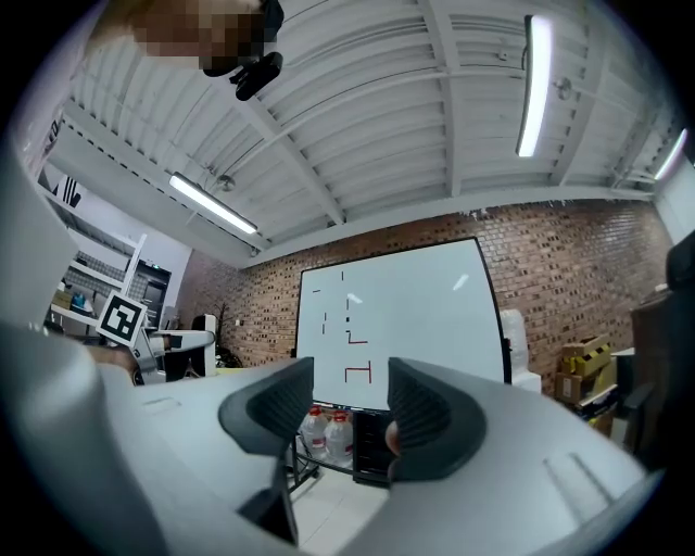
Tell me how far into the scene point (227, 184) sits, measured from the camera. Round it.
129 centimetres.
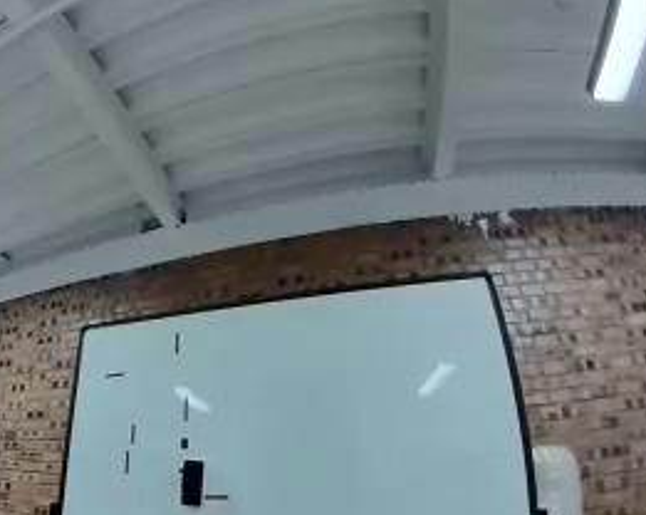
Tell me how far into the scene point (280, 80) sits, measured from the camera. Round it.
186 centimetres.
